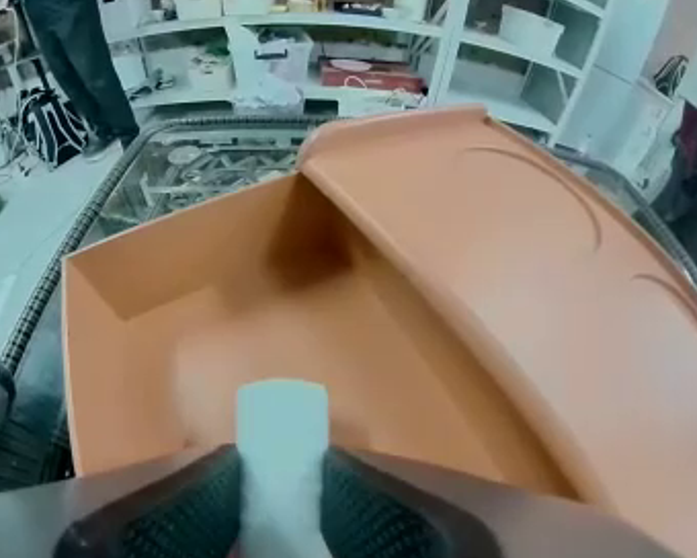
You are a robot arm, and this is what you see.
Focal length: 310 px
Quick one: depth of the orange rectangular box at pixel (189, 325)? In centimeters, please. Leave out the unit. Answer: 14.8
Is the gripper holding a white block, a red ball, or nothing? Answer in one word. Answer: Block
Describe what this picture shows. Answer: A gripper holds a small white block over an open orange box on a glass-topped table, with white shelves full of items in the background.
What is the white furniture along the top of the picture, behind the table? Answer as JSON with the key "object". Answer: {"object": "shelves"}
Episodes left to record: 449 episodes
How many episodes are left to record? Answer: There are 449 episodes left to record.
